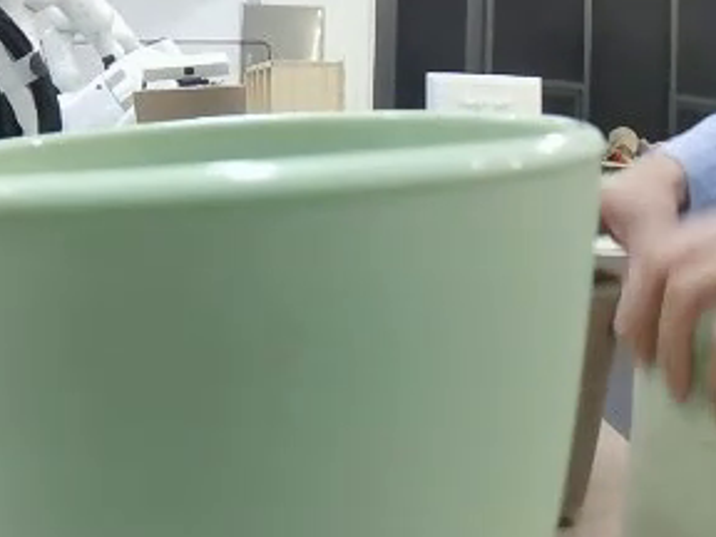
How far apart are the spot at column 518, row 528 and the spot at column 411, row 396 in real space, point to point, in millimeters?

approx. 22 mm

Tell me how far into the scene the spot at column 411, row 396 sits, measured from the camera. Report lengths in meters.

approx. 0.065 m

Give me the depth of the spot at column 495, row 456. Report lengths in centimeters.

approx. 7.2 cm

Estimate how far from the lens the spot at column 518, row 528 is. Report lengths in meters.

approx. 0.078 m

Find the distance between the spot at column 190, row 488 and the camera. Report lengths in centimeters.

approx. 6.2 cm

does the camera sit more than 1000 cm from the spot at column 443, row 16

no

